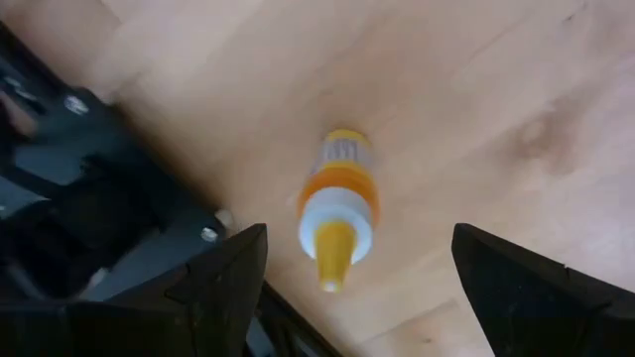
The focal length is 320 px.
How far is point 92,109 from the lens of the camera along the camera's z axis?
18.4 centimetres

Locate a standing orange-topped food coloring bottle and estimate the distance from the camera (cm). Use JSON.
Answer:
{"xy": [337, 209], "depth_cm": 11.4}

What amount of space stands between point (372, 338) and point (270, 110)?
0.199 meters

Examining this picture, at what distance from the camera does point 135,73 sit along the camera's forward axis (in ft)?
0.634

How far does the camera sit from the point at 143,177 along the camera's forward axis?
0.200 m

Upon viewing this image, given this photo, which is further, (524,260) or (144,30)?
(144,30)

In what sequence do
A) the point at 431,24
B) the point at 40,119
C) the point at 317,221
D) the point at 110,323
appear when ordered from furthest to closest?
the point at 40,119
the point at 431,24
the point at 317,221
the point at 110,323

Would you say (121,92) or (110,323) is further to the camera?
(121,92)

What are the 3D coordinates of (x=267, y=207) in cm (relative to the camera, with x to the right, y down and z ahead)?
(-3.7, 1.8, 22.2)

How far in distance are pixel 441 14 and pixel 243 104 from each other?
0.395ft

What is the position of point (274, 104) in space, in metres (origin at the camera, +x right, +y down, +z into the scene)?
(-0.028, -0.047, 0.193)

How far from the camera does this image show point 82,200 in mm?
170

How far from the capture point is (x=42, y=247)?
0.148m

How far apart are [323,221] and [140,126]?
6.23 inches

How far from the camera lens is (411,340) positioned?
260 millimetres

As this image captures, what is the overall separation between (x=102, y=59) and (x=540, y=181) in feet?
0.910

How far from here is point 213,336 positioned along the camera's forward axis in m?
0.075

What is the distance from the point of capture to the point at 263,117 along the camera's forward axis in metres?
0.197
